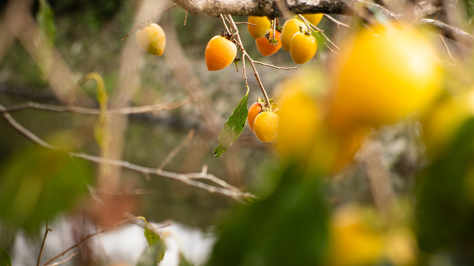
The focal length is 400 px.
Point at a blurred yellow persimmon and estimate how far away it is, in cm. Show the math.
Pixel: (383, 76)
Opposite edges: (329, 114), (431, 45)
Size in pixels = sqrt((431 - 329)**2 + (114 - 45)**2) = 123 px
Physical size ~ 6.5 cm
Depth = focal length * physical size / size in pixels = 400 * 6.5 / 123 = 21.1 cm
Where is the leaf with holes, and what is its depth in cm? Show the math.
Pixel: (232, 126)
Opposite edges: (217, 158), (248, 86)
Size in pixels = sqrt((248 - 217)**2 + (158 - 86)**2) = 78 px
Physical size ~ 11.8 cm
Depth = focal length * physical size / size in pixels = 400 * 11.8 / 78 = 60.5 cm
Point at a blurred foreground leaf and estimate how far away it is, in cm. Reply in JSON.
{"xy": [466, 195], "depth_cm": 20.3}
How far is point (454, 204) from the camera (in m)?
0.202
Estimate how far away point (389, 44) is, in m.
0.216
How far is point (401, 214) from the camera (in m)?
0.227
